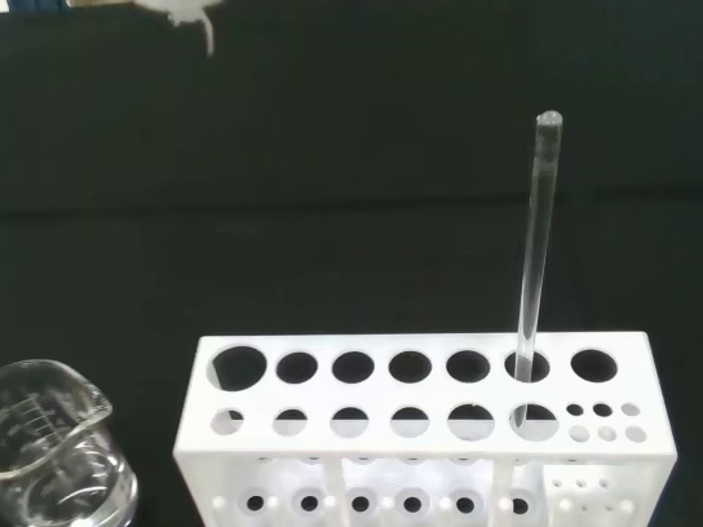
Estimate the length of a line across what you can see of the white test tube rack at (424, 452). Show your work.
Real span: about 22.7 cm
Edges: (178, 466), (673, 466)
Span in the image = 673 - 178 = 495 px
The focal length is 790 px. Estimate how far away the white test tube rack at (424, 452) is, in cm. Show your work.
Distance from the camera = focal length * real span / span in the image = 790 * 22.7 / 495 = 36.2 cm
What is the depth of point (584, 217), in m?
0.577
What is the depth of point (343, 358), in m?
0.415
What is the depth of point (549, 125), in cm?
26.0
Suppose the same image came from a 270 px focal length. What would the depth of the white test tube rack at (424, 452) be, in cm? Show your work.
Distance from the camera = focal length * real span / span in the image = 270 * 22.7 / 495 = 12.4 cm
